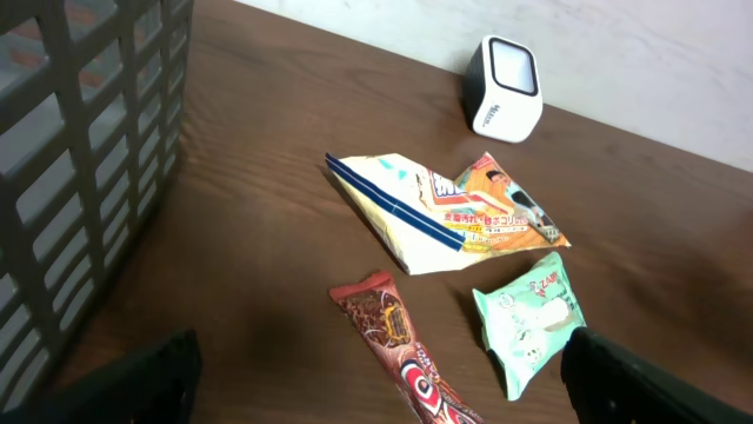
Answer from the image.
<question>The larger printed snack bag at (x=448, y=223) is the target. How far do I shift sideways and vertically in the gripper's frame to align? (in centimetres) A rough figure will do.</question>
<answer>right by 6, down by 7</answer>
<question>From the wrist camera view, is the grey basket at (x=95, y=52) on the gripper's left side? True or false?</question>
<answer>True</answer>
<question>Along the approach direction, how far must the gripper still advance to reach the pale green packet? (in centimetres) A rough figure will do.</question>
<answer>16</answer>
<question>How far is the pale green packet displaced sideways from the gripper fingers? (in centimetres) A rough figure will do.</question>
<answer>right by 12</answer>
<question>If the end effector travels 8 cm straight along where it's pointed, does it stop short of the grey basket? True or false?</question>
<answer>False</answer>
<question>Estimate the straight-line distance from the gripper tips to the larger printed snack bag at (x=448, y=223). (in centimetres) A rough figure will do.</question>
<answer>22</answer>
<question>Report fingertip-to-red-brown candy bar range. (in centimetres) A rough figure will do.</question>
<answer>18</answer>
